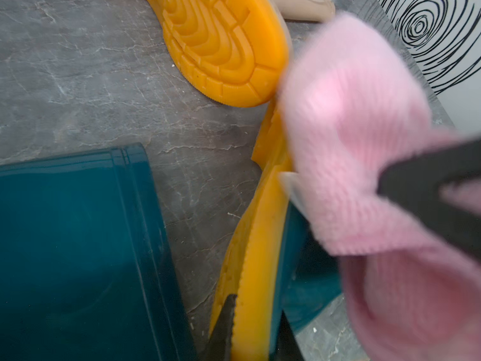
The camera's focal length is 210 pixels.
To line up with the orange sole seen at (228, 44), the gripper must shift left.
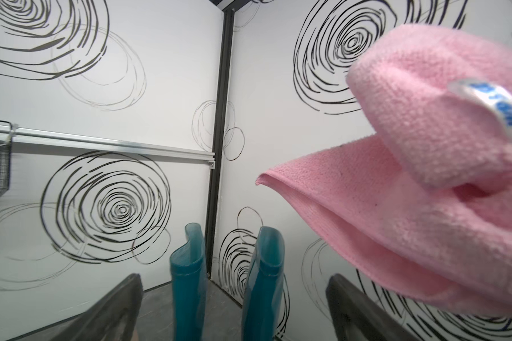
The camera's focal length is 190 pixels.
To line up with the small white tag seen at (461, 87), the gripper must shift right.
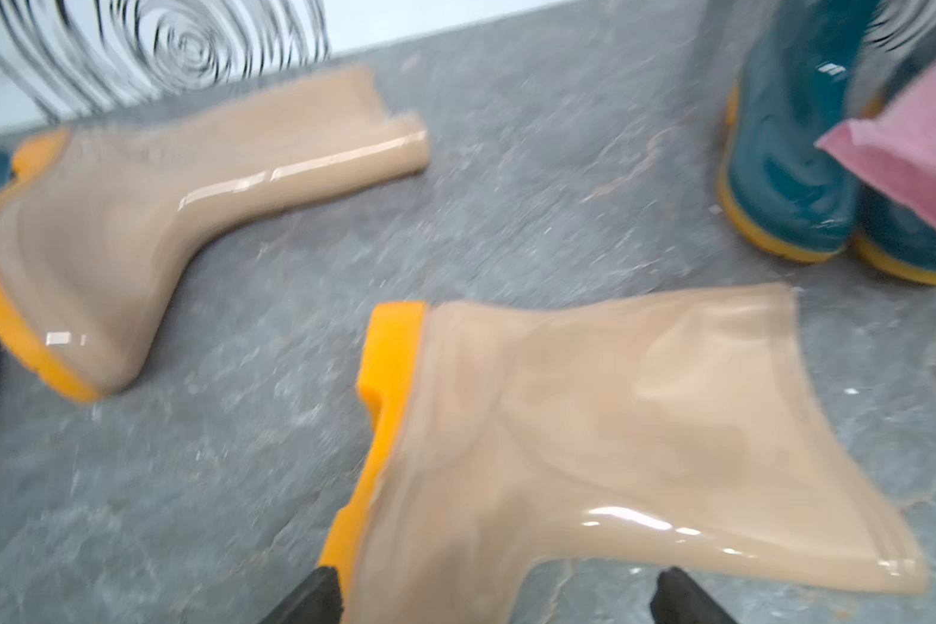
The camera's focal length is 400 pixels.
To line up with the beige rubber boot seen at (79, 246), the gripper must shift left.
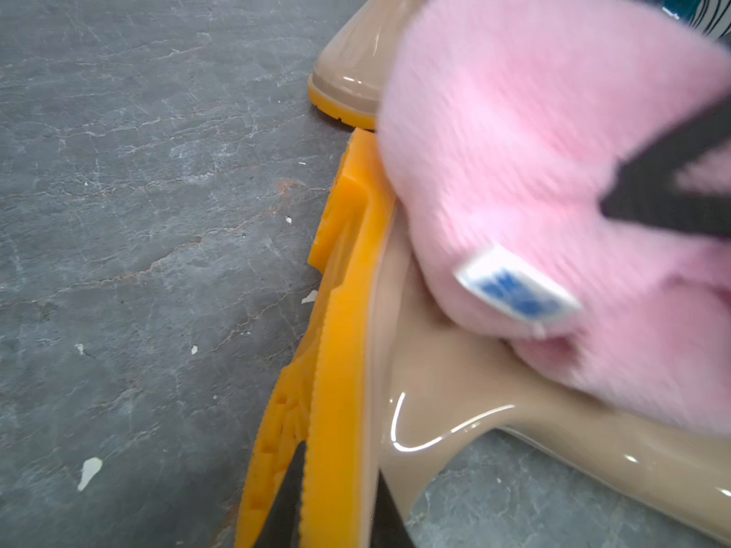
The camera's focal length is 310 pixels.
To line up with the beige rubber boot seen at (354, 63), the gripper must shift right.
